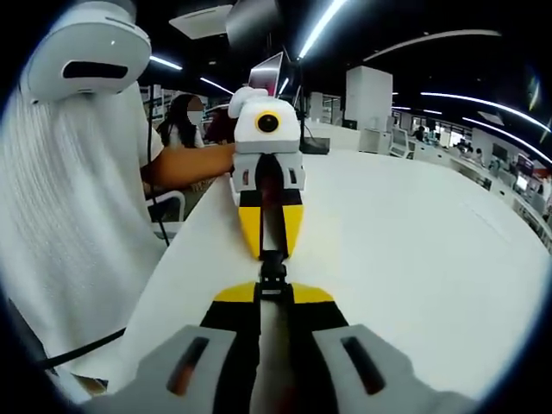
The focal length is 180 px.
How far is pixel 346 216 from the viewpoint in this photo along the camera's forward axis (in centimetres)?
22.8

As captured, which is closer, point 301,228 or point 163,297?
point 163,297

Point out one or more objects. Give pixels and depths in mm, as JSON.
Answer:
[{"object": "black plastic buckle", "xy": [273, 269], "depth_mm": 139}]

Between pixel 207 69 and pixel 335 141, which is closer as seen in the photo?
pixel 335 141

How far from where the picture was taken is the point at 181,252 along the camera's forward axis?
16.3 centimetres

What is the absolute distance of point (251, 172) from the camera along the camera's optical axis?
19.3cm

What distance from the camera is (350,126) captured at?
4.48m

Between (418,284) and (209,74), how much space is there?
6688 millimetres

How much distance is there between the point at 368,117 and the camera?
13.084 ft

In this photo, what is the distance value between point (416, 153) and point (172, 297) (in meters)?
3.40

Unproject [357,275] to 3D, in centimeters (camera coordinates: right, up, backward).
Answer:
(7.2, -6.1, -14.1)

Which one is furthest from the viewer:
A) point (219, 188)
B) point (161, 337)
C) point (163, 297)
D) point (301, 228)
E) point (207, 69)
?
point (207, 69)

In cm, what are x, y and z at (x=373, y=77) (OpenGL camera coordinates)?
(266.9, 351.8, -349.3)

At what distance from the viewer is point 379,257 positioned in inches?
6.23

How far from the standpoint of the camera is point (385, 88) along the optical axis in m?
3.58

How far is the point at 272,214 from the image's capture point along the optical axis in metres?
0.23

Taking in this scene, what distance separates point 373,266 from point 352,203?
13.1cm

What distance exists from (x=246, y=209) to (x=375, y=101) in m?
5.33
